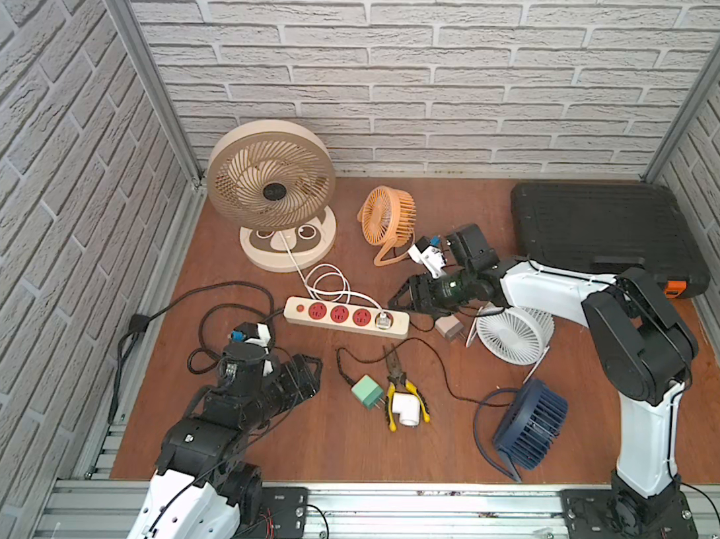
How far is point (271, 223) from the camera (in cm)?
95.9
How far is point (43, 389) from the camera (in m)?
0.745
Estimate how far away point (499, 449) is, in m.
0.740
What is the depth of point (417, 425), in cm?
83.8
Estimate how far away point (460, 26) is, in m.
0.956
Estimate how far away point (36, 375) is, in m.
0.727
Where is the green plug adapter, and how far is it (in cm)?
(366, 390), 85.9 cm
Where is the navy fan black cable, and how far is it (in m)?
(504, 388), 0.886 m
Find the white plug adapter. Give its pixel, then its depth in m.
(407, 405), 0.842 m
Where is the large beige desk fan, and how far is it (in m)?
(274, 180), 0.873 m
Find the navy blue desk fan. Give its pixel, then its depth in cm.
(530, 424), 71.9 cm
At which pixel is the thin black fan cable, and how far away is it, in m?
(351, 382), 0.878 m
